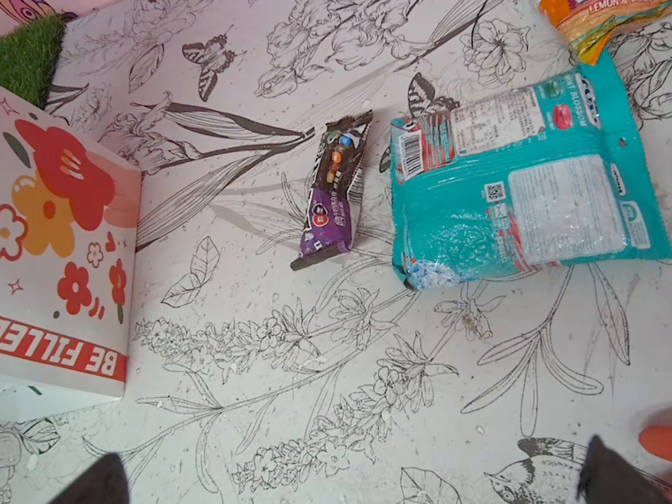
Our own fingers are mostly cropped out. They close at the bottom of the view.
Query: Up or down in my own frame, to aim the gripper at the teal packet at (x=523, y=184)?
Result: Down.
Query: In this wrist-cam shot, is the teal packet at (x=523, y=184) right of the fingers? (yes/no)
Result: Yes.
